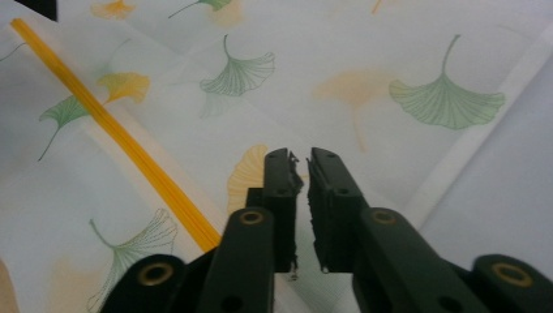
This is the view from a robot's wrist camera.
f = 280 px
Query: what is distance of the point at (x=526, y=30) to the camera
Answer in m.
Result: 0.176
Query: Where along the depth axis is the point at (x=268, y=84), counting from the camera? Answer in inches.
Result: 7.4
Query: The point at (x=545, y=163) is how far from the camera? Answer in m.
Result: 0.137
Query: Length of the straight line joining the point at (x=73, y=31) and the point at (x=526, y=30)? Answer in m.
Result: 0.358
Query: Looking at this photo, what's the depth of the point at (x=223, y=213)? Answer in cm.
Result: 14.9
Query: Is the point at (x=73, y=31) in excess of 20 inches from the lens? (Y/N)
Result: N
